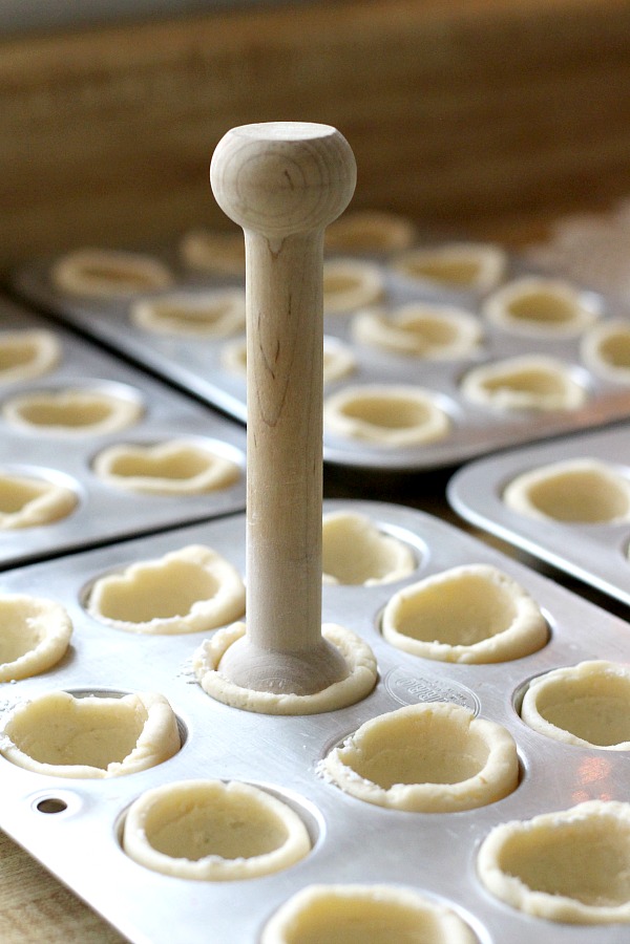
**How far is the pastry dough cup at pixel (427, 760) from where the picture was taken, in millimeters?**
Its depth is about 524 millimeters.

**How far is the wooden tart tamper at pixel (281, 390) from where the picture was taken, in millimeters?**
Its depth is about 496 millimeters.

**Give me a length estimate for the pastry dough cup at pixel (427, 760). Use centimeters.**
5.0 centimeters end to end.

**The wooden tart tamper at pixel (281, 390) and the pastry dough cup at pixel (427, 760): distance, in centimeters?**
I get 10.6 centimeters.

